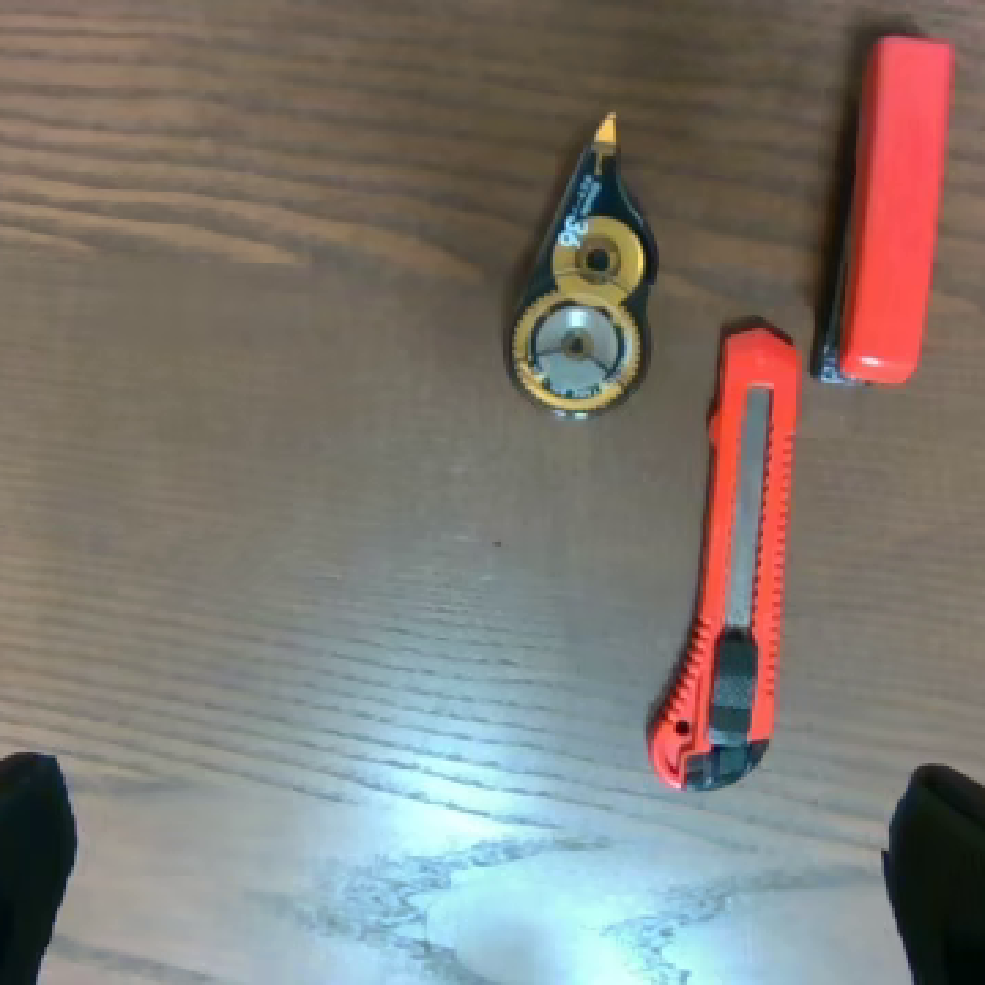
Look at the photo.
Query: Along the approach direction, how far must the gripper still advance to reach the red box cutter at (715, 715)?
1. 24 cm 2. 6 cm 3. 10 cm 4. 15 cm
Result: 4
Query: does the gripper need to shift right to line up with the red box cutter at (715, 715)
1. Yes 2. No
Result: 1
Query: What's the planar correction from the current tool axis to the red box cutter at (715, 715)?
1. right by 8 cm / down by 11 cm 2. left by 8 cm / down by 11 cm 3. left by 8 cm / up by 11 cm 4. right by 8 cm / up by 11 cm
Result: 1
